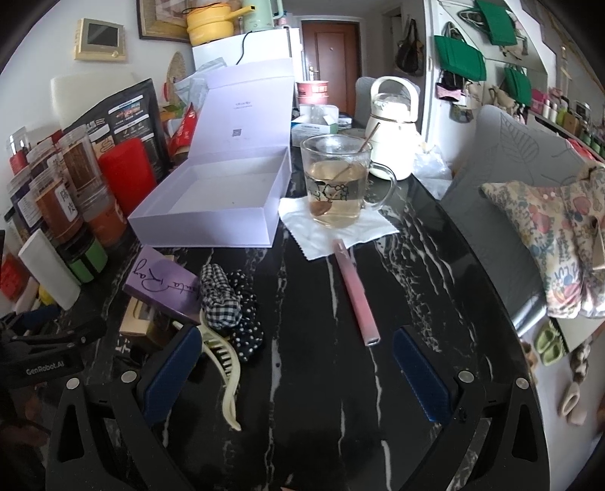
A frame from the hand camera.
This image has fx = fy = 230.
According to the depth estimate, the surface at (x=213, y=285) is eight inches from the camera.
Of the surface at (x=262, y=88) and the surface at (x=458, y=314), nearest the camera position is the surface at (x=458, y=314).
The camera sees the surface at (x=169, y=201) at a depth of fifteen inches.
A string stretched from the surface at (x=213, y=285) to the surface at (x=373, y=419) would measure seven inches.
